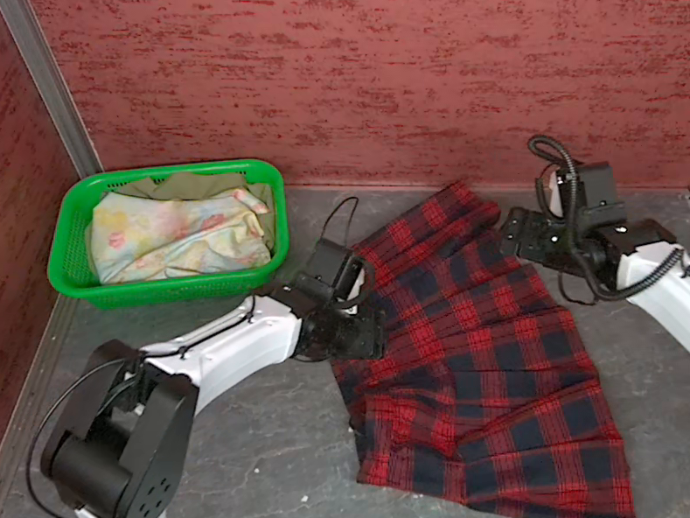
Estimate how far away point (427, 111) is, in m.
1.123
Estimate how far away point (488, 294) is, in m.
1.048
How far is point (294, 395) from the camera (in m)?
0.963
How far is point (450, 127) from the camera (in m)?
1.159
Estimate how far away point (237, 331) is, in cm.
59.5
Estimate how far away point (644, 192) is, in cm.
126.2
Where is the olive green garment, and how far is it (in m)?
(177, 186), 1.132 m
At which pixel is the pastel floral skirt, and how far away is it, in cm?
(205, 230), 106.8 cm
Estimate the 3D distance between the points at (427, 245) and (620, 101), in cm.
43.0
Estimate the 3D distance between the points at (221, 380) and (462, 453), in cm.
43.3
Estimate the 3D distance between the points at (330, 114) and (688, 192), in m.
0.741
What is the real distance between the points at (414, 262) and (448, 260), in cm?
5.7
